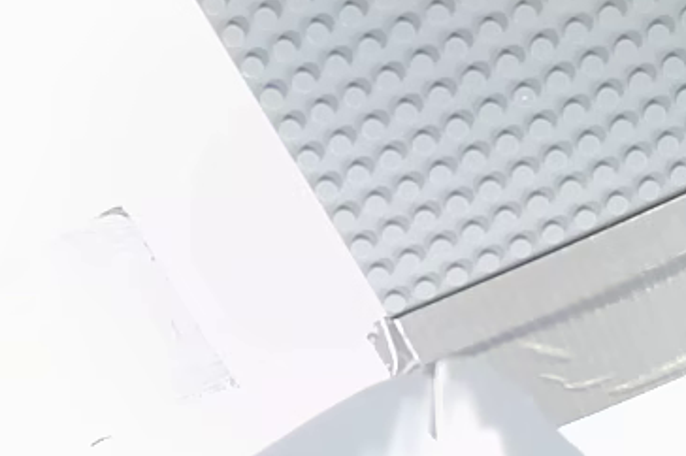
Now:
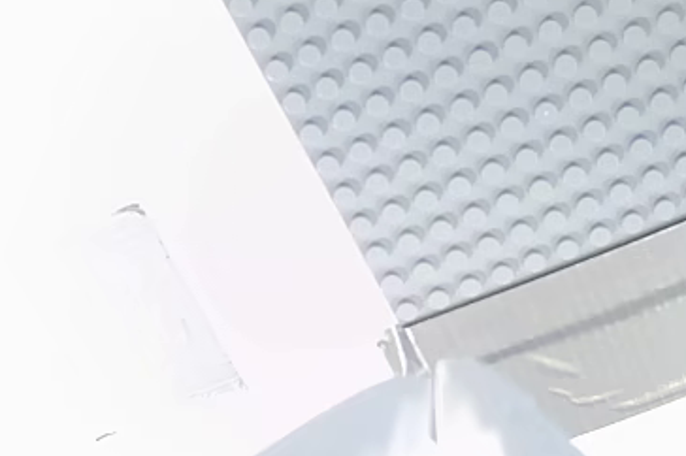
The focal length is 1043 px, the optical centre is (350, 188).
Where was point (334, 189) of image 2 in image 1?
[315, 183]
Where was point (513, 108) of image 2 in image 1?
[491, 93]
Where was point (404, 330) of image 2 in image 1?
[393, 322]
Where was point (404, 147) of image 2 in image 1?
[384, 138]
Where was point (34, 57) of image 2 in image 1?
[12, 65]
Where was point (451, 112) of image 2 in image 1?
[429, 100]
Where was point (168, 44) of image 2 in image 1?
[144, 45]
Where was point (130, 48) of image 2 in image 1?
[107, 51]
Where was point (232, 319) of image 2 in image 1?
[221, 318]
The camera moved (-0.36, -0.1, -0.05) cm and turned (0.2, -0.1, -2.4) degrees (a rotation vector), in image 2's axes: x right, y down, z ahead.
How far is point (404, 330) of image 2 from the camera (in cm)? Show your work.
In image 1: (393, 322)
Lens distortion: small
Corrected for the turn = (393, 322) rotated by (-0.2, 0.1, 2.4) degrees = (389, 327)
Disparity in x = 389 − 404 = -15 px
Pixels from centre = 389 − 350 = 39 px
Depth = (focal length × move right − pixels from centre × move ahead) / disparity = (1043 × (-0.36) − 39 × (-0.05)) / (-15) = (-375.48 − (-1.95)) / (-15) = -373.53 / (-15) = 24.9 cm
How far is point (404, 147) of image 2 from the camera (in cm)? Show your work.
In image 1: (384, 138)
Lens distortion: small
Corrected for the turn = (384, 138) rotated by (-0.2, 0.1, 2.4) degrees = (388, 143)
Disparity in x = 388 − 404 = -16 px
Pixels from centre = 388 − 350 = 38 px
Depth = (focal length × move right − pixels from centre × move ahead) / disparity = (1043 × (-0.36) − 38 × (-0.05)) / (-16) = (-375.48 − (-1.9)) / (-16) = -373.58 / (-16) = 23.3 cm
